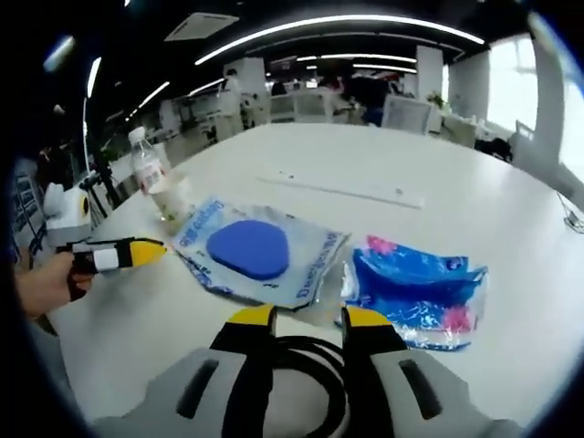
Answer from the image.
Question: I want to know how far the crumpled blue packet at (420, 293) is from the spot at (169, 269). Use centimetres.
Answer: 28.5 cm

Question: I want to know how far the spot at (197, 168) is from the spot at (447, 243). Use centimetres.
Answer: 61.0 cm

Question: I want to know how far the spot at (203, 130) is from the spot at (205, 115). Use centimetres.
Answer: 50.0 cm

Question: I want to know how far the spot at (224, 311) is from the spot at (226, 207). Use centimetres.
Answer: 16.4 cm

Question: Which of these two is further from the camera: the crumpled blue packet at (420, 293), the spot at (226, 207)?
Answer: the spot at (226, 207)

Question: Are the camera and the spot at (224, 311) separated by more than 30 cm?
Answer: no

